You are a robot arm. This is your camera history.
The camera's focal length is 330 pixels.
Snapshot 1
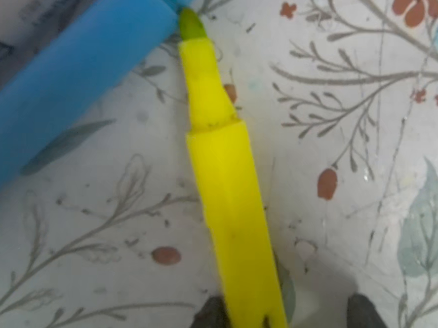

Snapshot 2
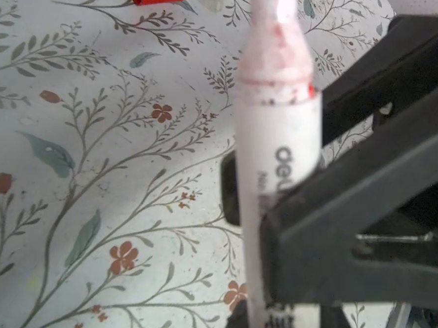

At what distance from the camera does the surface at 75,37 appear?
Roughly 0.229 metres.

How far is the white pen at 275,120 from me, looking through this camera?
Roughly 0.055 metres.

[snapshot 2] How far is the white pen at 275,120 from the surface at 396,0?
Roughly 0.598 metres.

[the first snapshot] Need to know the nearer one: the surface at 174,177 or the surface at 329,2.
The surface at 329,2.

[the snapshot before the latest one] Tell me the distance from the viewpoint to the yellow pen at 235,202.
Roughly 0.082 metres.

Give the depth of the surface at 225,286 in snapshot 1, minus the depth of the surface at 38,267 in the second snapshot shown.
-0.099 metres.

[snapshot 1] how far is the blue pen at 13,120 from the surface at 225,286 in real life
Roughly 0.061 metres.

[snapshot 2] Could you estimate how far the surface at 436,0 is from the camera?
Roughly 0.463 metres.

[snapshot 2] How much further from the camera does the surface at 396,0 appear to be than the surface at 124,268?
Roughly 0.301 metres.

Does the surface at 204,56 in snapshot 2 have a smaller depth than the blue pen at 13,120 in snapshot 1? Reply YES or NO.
NO.

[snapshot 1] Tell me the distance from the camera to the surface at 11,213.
Roughly 0.110 metres.

